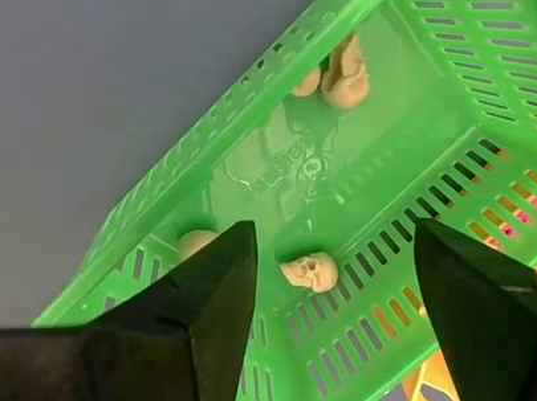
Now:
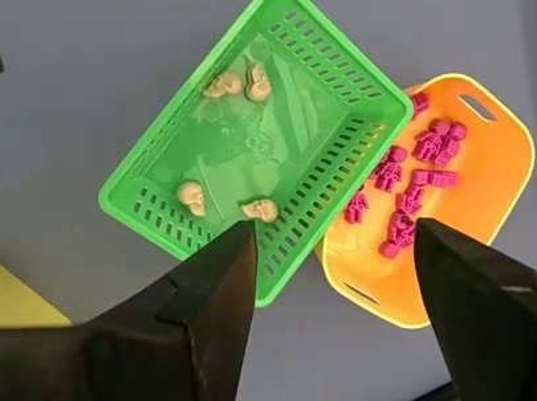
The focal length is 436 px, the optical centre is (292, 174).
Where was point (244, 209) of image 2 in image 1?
[285, 270]
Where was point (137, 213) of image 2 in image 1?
hidden
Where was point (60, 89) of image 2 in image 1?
out of view
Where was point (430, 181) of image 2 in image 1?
out of view
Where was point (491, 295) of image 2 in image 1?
on the gripper
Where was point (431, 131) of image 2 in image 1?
out of view
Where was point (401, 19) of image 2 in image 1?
out of view
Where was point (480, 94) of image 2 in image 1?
out of view
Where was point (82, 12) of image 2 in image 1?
out of view
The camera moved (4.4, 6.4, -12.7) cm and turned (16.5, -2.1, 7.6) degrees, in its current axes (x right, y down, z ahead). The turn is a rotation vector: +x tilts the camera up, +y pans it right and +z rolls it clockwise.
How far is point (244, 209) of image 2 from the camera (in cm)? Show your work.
Same point in image 1: (285, 270)
Lens distortion: small
Without the rotation = (285, 270) rotated by (-16.5, 2.1, -7.6) degrees = (324, 414)
Parallax in y = 414 - 209 = 205 px
Pixels from centre = 414 - 174 = 240 px
Depth = (focal length · move down - pixels from centre · move ahead) / parallax = (436 · 6.4 - 240 · (-12.7)) / 205 = (2790.4 - (-3048)) / 205 = 5838.4 / 205 = 28.5 cm
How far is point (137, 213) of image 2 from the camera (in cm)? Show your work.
Same point in image 1: hidden, so can't triangulate
Estimated depth ≈ 22.7 cm
